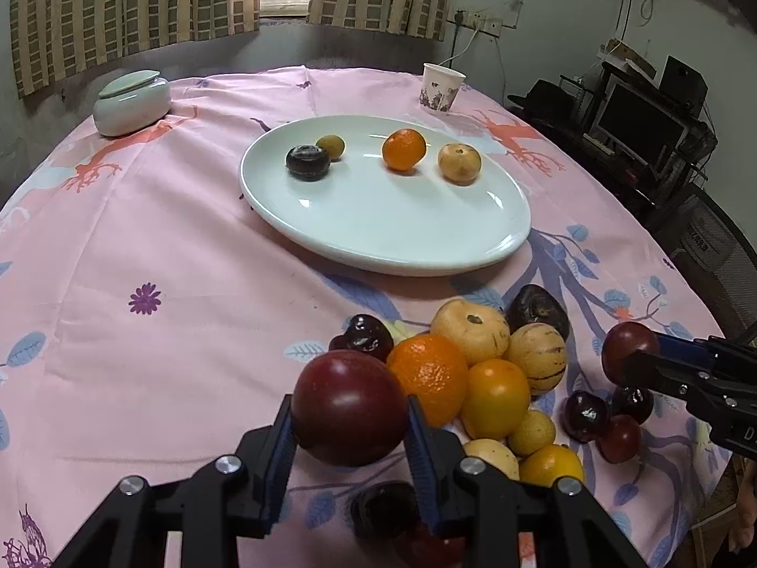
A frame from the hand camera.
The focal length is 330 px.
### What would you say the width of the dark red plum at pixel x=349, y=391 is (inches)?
Something like 1.5 inches.

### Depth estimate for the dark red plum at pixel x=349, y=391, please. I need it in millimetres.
It's 99 millimetres away.

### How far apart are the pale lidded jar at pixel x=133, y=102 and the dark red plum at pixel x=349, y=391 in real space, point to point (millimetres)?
Roughly 527 millimetres in a straight line.

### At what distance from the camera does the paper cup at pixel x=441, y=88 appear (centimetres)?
The depth is 42.6 centimetres.

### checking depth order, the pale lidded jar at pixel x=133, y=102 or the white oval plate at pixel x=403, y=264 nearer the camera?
the white oval plate

